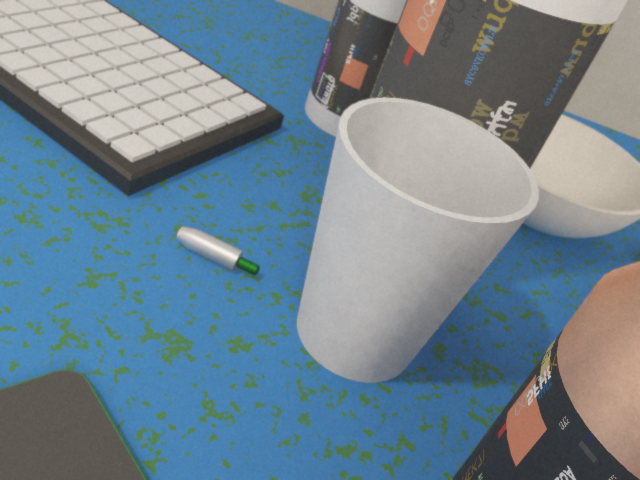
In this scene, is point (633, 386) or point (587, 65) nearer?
point (633, 386)

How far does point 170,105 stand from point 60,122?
0.067m

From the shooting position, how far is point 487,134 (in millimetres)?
294

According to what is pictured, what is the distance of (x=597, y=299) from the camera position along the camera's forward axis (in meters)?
0.178

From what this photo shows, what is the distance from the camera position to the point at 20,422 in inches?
9.38

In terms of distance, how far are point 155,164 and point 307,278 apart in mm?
114

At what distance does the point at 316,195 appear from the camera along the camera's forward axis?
1.342ft

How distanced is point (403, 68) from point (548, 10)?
0.067 meters

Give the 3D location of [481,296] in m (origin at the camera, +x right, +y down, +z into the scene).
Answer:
(0.088, 0.031, 0.381)

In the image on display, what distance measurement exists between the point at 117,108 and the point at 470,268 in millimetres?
227

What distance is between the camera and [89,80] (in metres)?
0.400

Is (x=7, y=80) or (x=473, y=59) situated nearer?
(x=473, y=59)

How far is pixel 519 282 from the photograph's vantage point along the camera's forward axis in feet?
1.318

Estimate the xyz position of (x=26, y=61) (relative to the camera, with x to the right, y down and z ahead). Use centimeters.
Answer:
(-16.7, -10.1, 39.6)

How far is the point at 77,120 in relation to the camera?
0.370 m

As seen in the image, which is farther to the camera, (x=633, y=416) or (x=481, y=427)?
(x=481, y=427)

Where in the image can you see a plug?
(215, 250)

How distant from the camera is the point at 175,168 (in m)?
0.377
